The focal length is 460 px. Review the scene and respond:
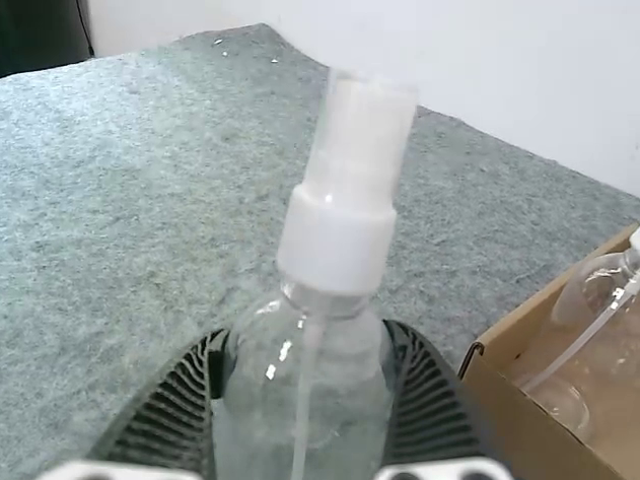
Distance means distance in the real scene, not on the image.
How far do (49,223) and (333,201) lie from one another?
0.920 feet

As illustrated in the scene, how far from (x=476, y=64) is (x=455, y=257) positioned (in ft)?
0.774

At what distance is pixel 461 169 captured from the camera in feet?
1.295

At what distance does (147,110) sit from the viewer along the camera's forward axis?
42.5cm

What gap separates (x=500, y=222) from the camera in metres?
0.343

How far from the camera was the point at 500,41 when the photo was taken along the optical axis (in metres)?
0.426

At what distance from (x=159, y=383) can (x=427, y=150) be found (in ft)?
1.183

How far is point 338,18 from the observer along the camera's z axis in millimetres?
524

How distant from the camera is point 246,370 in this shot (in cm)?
11.3

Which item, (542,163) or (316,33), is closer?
(542,163)

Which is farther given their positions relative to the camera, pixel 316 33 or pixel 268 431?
pixel 316 33

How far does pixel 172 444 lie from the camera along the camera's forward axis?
8.4 centimetres

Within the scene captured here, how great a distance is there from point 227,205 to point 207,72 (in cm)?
22.2

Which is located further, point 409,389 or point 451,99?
point 451,99

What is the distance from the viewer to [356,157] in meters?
0.098

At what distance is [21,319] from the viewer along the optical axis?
0.256 m

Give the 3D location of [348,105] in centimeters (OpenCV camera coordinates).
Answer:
(0.6, -2.8, 9.6)

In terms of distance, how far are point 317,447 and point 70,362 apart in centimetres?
17.3

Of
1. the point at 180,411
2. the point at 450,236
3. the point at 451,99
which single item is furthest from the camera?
the point at 451,99

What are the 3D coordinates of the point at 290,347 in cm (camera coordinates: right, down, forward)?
(-0.7, 2.7, 11.3)

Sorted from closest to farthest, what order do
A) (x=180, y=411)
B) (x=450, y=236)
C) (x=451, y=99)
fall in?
(x=180, y=411) < (x=450, y=236) < (x=451, y=99)

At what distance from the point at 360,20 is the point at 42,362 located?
0.450m

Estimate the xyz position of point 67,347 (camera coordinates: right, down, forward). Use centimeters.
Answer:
(-13.3, 5.7, 24.3)
